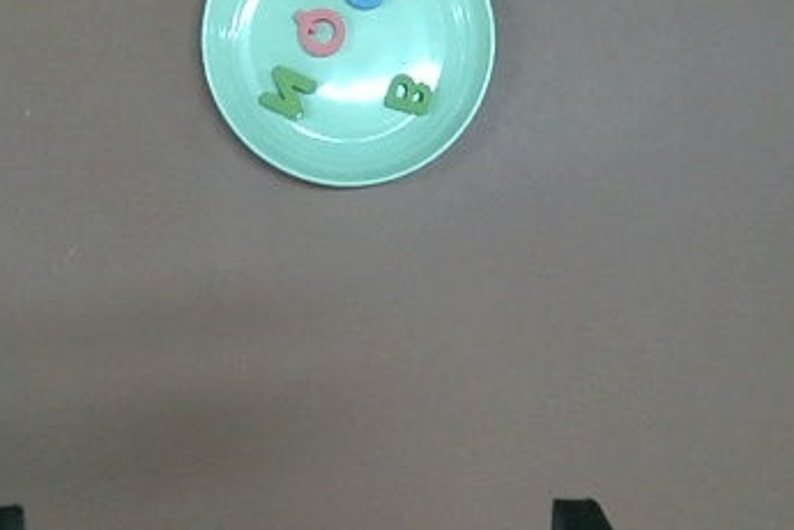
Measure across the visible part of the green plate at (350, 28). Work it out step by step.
Real size ≈ 19.6 cm
Edge pixels: (203, 40), (493, 40)
Apparent size = 493 - 203 = 290 px
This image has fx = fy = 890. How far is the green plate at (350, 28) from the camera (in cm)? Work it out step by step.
Depth = focal length * real size / apparent size = 890 * 19.6 / 290 = 60.2 cm
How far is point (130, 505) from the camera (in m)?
0.621
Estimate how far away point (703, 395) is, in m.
0.628
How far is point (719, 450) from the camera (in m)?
0.628
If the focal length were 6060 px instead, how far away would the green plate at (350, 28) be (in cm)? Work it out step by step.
Depth = focal length * real size / apparent size = 6060 * 19.6 / 290 = 409.6 cm
